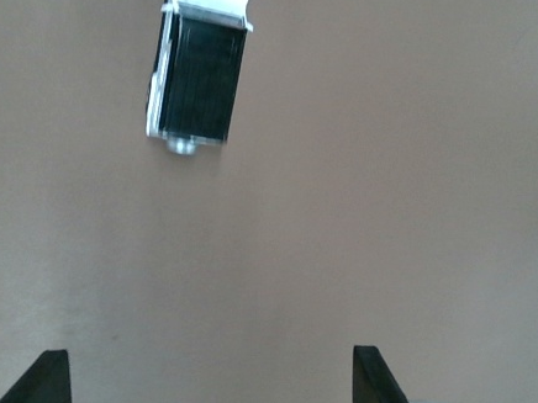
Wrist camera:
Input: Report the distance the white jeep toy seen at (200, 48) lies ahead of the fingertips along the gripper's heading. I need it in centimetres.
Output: 13.3 centimetres in the pointing direction.
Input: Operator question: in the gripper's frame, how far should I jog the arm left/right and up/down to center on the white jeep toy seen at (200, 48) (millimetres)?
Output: Shift 16 millimetres to the left and 127 millimetres up.
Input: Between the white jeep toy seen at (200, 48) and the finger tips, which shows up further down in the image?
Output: In the image, the finger tips appear further down.
